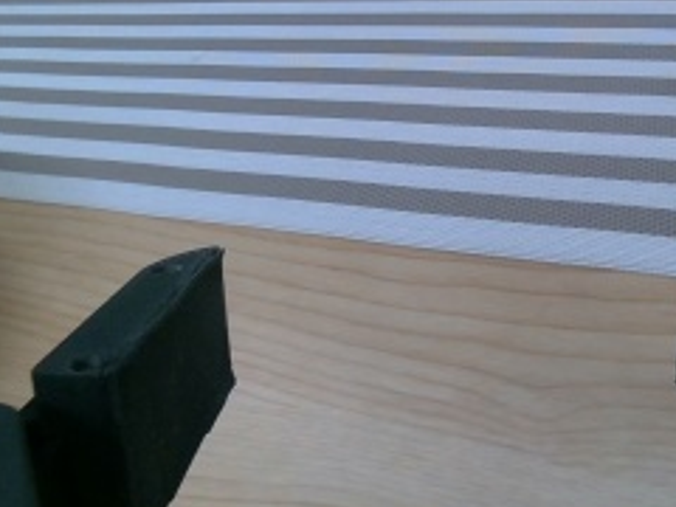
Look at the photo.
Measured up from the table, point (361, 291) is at 0.0 centimeters.
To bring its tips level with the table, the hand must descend 6.0 centimeters.
